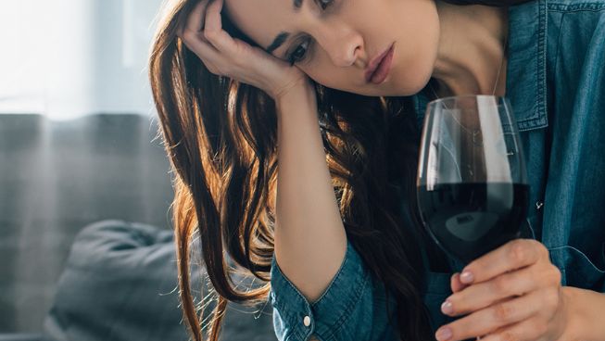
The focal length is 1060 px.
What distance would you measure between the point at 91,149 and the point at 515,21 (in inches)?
52.5

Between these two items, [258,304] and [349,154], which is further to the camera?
[258,304]

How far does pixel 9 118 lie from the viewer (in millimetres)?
2378

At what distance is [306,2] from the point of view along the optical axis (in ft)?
3.99

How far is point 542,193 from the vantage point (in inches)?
48.1

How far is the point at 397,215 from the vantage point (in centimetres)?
141

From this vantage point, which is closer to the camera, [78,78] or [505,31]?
[505,31]

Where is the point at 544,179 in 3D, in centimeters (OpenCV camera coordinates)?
(28, 1, 122)

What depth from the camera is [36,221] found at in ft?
7.80

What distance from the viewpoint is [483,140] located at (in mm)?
812

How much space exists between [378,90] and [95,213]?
1.26 meters

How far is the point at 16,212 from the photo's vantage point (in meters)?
2.38

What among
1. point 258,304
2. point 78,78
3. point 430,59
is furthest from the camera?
point 78,78

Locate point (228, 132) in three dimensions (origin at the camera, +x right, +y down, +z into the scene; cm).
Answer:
(-10, -5, 146)

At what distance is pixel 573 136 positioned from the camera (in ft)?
3.77

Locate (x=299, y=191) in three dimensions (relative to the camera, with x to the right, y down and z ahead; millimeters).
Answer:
(-4, 27, 1348)

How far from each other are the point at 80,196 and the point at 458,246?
1657 millimetres

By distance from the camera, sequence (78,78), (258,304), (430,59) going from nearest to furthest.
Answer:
(430,59)
(258,304)
(78,78)

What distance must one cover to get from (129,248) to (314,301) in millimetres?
774

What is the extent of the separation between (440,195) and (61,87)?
167cm

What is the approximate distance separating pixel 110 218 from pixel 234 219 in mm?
978

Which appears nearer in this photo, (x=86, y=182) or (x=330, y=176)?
(x=330, y=176)

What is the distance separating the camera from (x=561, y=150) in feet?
3.90
